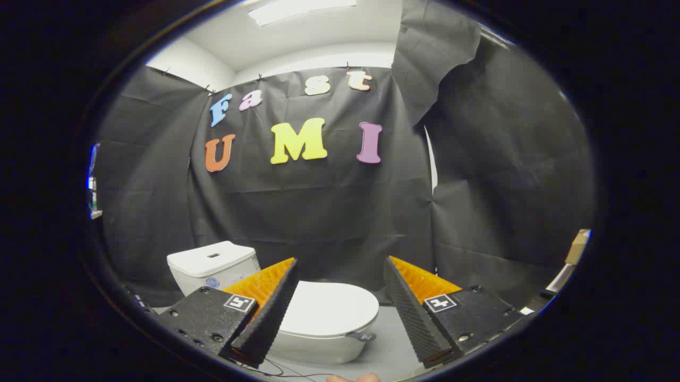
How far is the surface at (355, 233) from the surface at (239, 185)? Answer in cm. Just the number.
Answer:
87.9
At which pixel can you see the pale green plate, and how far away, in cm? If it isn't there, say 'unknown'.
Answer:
unknown
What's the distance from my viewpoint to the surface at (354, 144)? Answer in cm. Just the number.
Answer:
103.9
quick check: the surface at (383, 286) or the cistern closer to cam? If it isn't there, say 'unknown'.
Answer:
cistern
